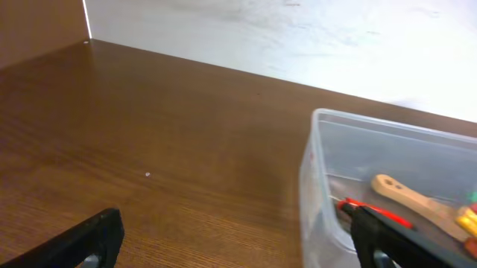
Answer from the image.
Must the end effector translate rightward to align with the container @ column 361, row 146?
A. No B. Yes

B

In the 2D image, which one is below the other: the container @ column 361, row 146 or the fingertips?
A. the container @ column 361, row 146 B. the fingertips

B

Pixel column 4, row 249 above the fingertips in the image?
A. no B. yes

A

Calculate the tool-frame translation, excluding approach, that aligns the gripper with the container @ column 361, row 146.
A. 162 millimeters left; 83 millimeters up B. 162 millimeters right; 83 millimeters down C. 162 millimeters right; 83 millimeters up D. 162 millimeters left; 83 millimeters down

B

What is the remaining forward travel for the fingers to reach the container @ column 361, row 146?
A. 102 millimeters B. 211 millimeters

B

